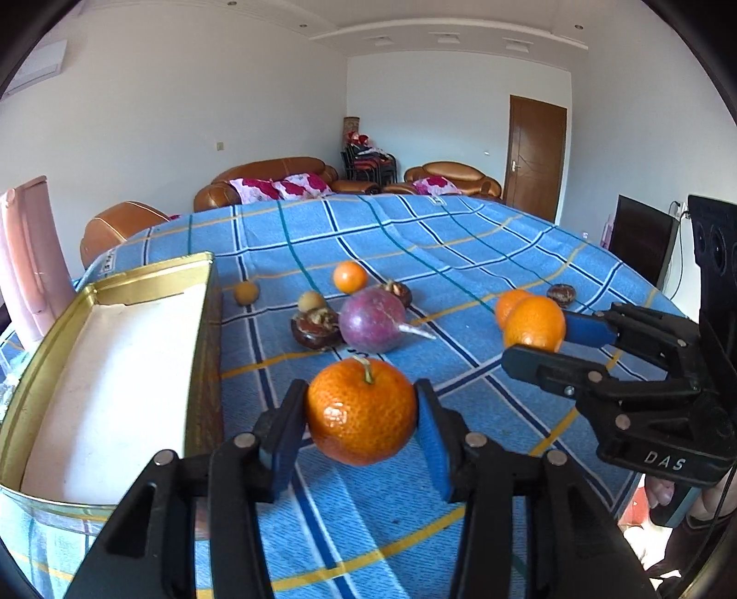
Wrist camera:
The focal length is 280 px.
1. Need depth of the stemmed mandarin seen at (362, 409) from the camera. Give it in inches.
The depth is 3.7in.
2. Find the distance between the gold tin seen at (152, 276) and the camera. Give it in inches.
About 10.7in.
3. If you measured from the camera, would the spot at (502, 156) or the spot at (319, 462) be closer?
The spot at (319, 462) sits closer.
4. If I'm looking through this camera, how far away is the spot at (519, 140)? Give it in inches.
119.2in or so.
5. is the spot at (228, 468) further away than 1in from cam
Yep.
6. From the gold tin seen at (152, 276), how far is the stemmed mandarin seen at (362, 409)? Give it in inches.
I'd say 12.6in.
